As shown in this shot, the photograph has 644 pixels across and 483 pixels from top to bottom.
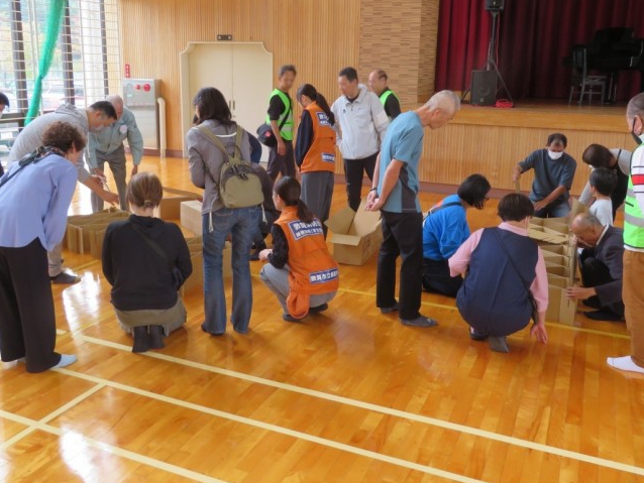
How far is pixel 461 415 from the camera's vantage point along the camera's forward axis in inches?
127

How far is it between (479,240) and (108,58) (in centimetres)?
940

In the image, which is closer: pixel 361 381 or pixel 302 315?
pixel 361 381

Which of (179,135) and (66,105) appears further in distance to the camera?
(179,135)

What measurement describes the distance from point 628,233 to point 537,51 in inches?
337

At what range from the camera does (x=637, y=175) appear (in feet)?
10.5

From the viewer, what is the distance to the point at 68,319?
431 centimetres

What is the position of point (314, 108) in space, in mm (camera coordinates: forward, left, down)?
(5328, 65, -1143)

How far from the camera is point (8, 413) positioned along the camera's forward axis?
3.17m

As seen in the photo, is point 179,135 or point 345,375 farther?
point 179,135

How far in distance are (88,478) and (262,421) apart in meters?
0.83

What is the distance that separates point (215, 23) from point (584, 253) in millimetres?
7577

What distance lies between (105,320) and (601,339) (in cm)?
332

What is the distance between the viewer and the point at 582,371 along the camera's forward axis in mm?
3724

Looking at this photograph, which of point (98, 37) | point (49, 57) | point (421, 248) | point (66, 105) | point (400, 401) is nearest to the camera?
point (400, 401)

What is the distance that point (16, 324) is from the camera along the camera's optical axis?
11.7ft

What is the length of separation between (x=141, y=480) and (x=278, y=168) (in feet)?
13.2

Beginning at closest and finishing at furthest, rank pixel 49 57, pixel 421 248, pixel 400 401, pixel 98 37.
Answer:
pixel 400 401, pixel 421 248, pixel 49 57, pixel 98 37

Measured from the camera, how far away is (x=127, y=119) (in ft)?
19.9

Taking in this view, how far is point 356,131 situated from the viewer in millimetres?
5932

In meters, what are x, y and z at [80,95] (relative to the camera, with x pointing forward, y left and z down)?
(10.91, 4.25, -2.57)

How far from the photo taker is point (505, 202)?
12.0 ft

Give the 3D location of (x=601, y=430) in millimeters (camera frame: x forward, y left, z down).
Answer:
(3128, -1364, 919)
